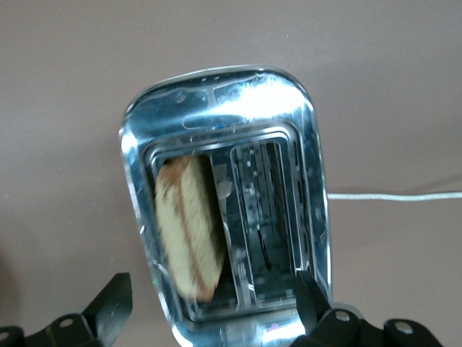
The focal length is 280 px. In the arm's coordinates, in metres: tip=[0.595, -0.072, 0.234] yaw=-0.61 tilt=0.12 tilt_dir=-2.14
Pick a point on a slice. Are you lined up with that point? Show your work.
Slice: pixel (190, 224)
Going straight down, the gripper lands at: (218, 228)
Error right in the picture ~ -0.018 m
Error up in the picture ~ 0.019 m
Picture right, in the arm's axes = (cos(yaw), sin(yaw)) = (cos(-0.61), sin(-0.61)) = (0.820, -0.573)
Picture up, in the arm's axes = (-sin(yaw), cos(yaw)) = (0.573, 0.820)
Move = error right * picture right + error up * picture up = -0.018 * (0.820, -0.573) + 0.019 * (0.573, 0.820) = (-0.004, 0.026) m
New position = tip + move = (0.595, -0.072) + (-0.004, 0.026) = (0.591, -0.046) m
Length of the move = sqrt((-0.004)**2 + 0.026**2) = 0.026 m
Lined up (within 0.02 m)? 0.026 >= 0.02, so no
